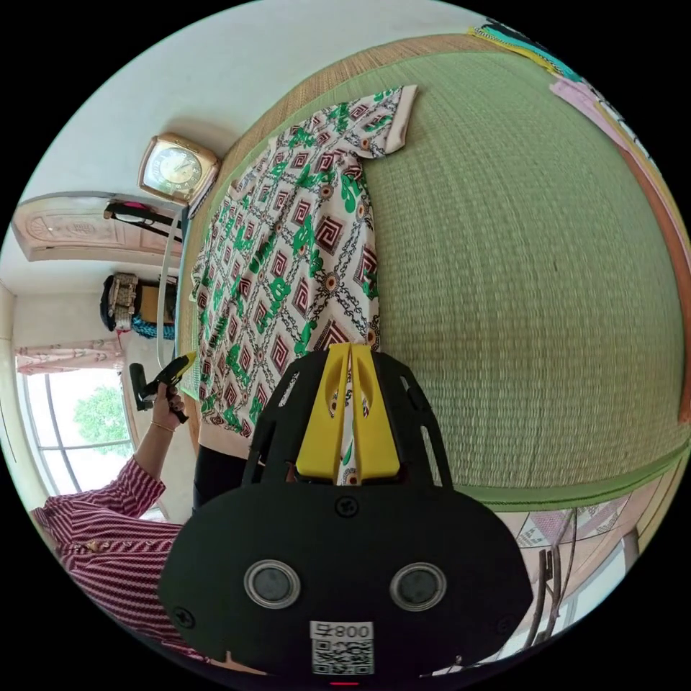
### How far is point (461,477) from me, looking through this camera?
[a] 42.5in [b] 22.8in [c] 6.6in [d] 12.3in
[c] 6.6in

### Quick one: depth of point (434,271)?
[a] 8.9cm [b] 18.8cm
[b] 18.8cm

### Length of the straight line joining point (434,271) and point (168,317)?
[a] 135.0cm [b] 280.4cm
[b] 280.4cm

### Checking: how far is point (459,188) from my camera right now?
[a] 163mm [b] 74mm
[a] 163mm

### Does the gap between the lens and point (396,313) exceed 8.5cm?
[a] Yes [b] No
[a] Yes

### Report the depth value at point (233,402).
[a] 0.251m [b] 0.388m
[b] 0.388m

